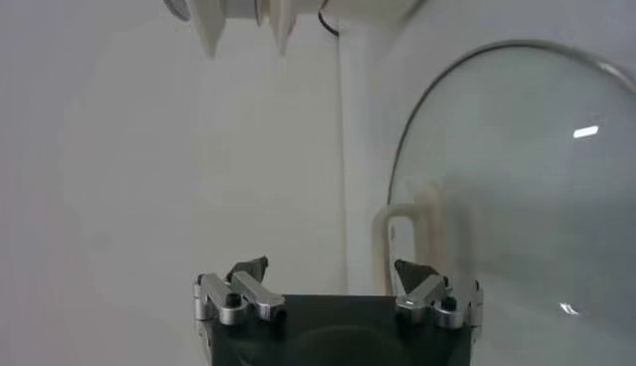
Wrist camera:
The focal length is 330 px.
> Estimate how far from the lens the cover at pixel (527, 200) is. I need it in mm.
It's about 188mm away.
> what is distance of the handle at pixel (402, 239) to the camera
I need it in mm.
I'd say 335mm.
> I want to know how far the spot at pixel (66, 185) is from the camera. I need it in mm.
Estimated at 533mm.
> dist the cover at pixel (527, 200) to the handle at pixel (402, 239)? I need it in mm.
Approximately 158mm.
